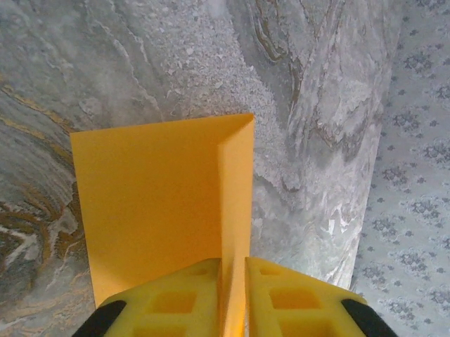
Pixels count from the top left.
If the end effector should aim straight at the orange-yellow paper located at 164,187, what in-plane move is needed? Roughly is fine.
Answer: 25 mm to the left / 22 mm up
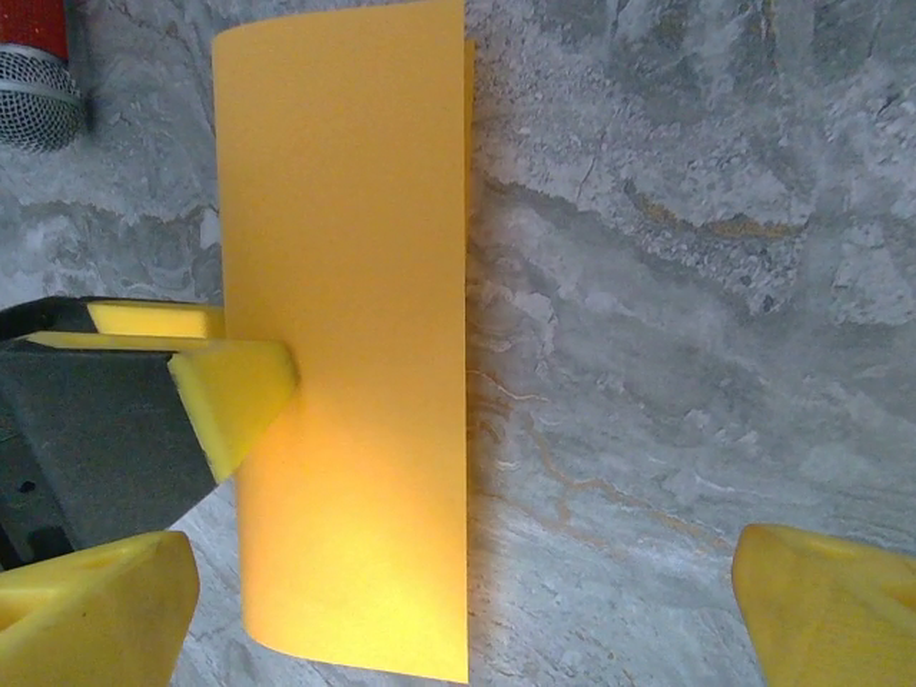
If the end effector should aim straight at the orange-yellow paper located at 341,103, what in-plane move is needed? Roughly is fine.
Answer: 33 mm to the left / 66 mm up
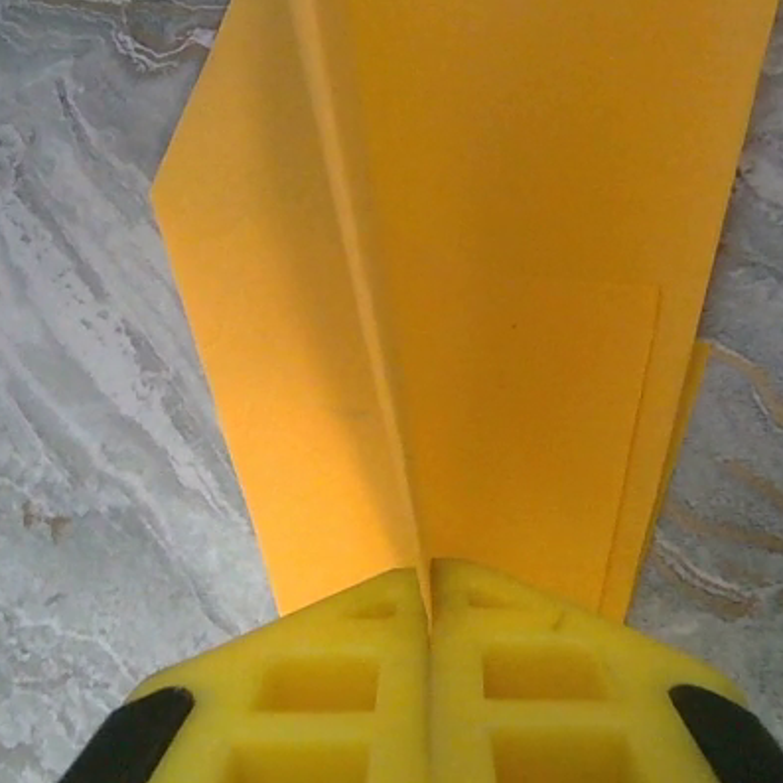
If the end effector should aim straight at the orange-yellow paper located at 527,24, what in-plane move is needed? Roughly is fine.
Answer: 14 mm to the right / 62 mm up
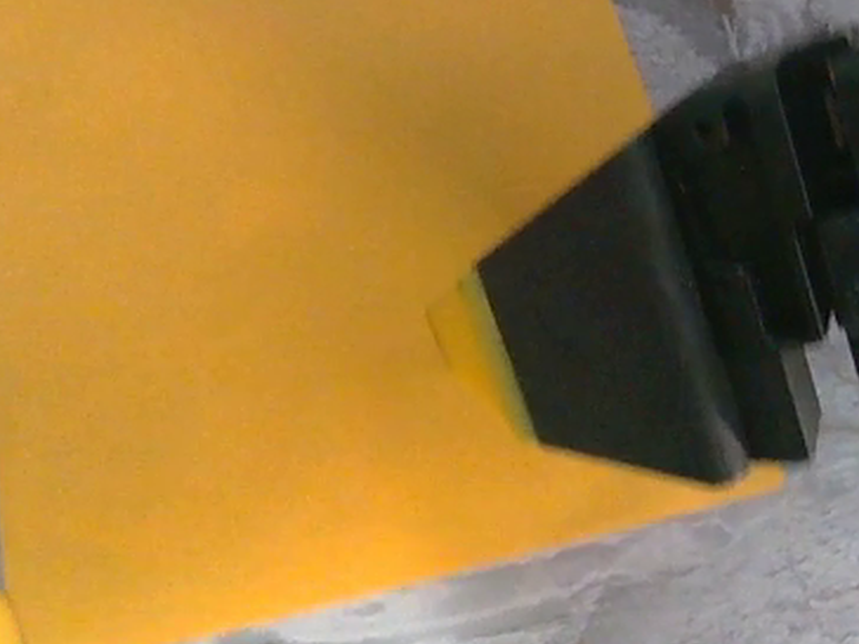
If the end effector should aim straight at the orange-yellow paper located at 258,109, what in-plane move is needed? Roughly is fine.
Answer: 52 mm to the left / 12 mm up
